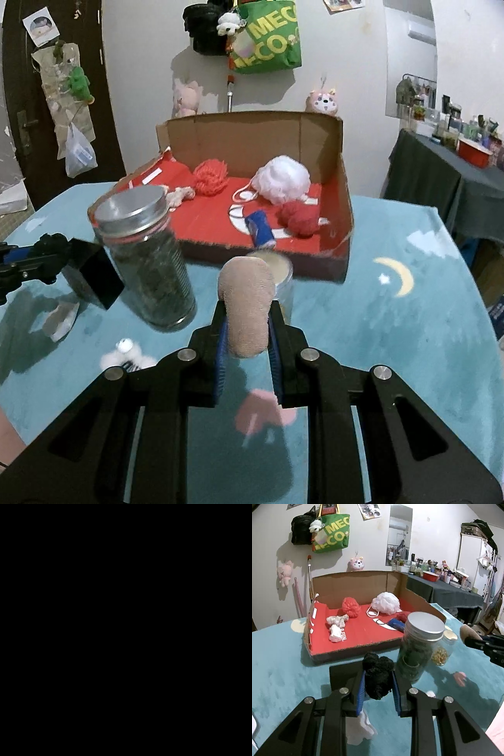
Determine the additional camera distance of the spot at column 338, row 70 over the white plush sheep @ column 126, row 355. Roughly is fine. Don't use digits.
Sixty-nine centimetres
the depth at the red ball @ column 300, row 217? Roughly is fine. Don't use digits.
Thirty centimetres
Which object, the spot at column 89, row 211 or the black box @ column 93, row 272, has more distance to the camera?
The spot at column 89, row 211
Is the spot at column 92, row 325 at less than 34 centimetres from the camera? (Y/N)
Y
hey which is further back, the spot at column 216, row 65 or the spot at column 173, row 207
The spot at column 216, row 65
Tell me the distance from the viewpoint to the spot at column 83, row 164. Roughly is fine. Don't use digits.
One hundred five centimetres
